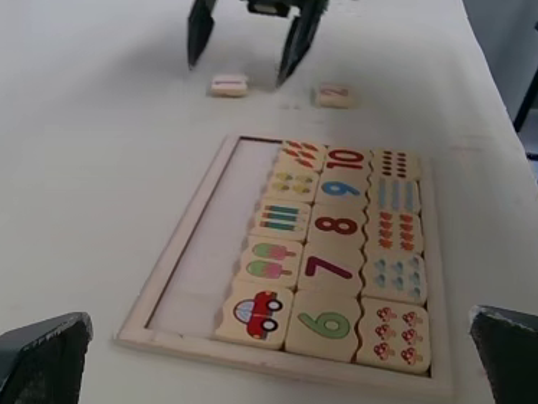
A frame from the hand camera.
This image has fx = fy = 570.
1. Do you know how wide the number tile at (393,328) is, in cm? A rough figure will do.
3 cm
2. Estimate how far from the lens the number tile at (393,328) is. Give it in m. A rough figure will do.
0.23 m
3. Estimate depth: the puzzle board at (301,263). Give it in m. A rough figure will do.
0.26 m
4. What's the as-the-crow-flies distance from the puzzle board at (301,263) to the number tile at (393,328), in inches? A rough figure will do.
2 in
